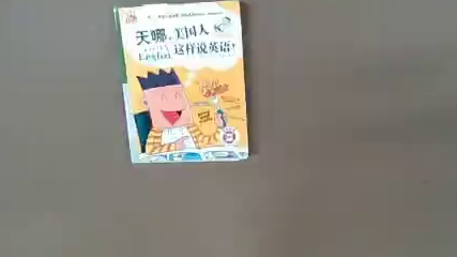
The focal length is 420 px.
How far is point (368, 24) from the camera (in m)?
0.615
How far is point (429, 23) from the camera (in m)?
0.613
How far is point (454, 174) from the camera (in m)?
0.671
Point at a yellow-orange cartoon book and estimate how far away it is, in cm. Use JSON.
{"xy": [184, 82], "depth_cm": 61.8}
